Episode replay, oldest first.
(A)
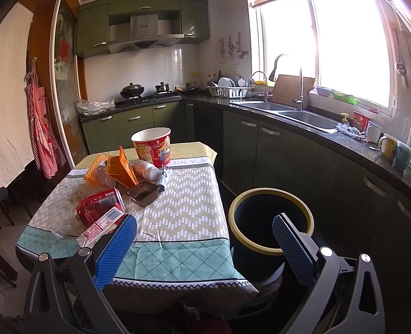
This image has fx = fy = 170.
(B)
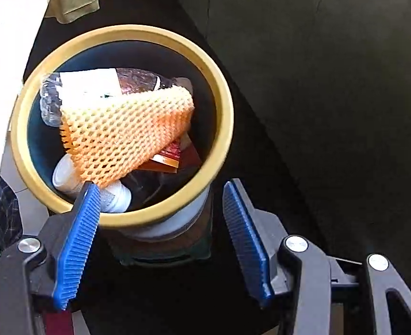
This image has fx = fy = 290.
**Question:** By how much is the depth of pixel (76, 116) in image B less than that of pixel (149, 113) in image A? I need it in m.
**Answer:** 1.59 m.

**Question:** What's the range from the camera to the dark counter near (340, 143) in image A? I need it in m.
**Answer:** 0.48 m.

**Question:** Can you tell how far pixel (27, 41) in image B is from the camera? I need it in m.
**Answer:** 0.29 m.

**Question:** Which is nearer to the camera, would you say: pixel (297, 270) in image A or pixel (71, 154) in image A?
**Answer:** Pixel (297, 270) in image A.

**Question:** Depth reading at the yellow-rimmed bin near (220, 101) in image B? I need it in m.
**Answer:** 0.29 m.

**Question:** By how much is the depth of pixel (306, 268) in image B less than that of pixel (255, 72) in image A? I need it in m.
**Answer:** 1.36 m.

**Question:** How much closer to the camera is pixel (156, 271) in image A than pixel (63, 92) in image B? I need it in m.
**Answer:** 0.04 m.

